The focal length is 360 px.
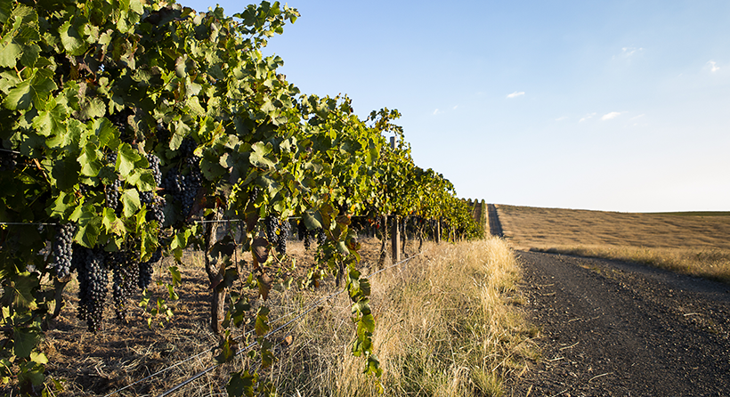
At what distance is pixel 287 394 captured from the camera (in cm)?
261

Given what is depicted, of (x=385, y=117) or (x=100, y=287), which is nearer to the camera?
(x=100, y=287)

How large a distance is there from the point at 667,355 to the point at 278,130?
16.9 ft

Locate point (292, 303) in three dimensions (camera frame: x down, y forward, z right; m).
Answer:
(1.19, 4.14, -0.82)

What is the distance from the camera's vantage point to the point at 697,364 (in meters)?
4.07

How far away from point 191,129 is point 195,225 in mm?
717

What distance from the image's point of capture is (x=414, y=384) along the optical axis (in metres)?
2.92

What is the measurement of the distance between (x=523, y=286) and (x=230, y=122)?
740cm

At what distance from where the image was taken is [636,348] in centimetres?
449

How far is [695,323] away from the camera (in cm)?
549

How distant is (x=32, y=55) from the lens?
3.76 ft

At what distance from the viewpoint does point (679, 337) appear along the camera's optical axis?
193 inches

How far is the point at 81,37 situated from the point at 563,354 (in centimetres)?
492

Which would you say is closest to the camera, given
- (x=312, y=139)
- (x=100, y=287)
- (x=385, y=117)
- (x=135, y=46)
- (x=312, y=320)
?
(x=135, y=46)

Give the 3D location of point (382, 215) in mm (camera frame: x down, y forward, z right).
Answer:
(319, 6711, 319)

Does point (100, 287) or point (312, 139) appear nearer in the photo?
point (100, 287)

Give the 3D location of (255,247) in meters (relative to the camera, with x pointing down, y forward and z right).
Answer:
(0.22, 1.63, -0.49)

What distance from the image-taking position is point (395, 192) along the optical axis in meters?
6.58

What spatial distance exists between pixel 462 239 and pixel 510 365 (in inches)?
497

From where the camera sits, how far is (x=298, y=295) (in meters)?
4.37

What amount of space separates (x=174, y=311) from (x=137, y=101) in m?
3.65

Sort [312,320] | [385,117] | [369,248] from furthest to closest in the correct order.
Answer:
[369,248], [385,117], [312,320]

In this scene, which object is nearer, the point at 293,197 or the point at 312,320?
the point at 293,197
